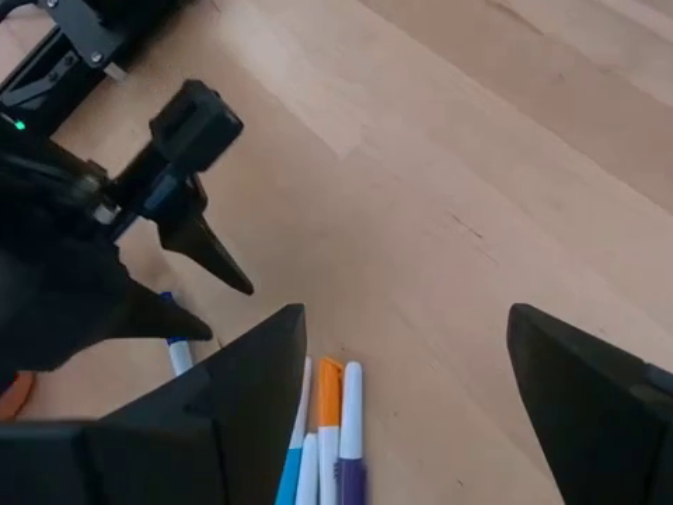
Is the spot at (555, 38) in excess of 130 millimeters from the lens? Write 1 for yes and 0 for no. 1
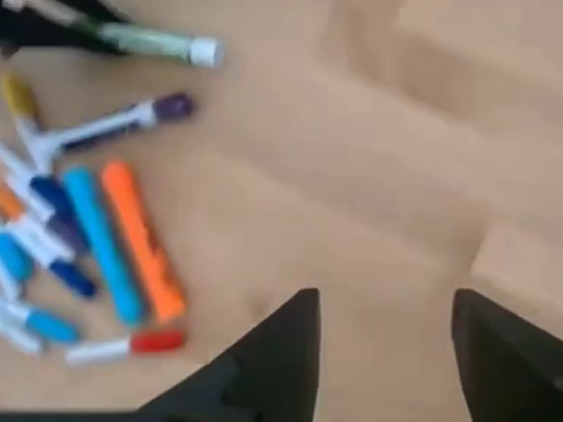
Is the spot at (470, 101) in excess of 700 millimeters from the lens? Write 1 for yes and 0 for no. 0
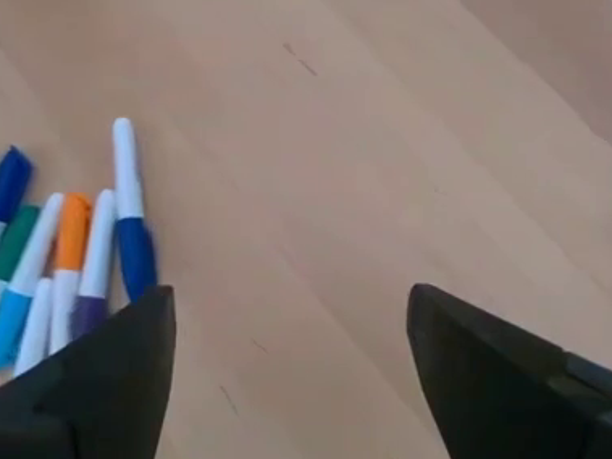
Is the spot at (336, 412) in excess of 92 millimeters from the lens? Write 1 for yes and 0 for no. 1
